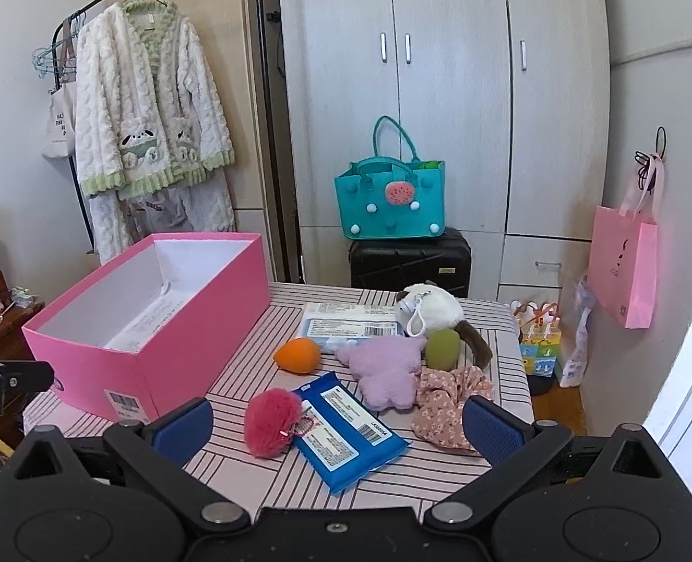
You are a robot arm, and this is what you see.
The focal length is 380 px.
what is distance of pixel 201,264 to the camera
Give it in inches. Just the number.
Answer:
22.7
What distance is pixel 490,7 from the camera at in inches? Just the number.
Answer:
35.4
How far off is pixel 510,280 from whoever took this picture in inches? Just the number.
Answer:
50.7
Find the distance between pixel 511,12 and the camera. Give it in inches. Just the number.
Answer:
35.1
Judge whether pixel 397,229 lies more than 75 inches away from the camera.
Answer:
No.
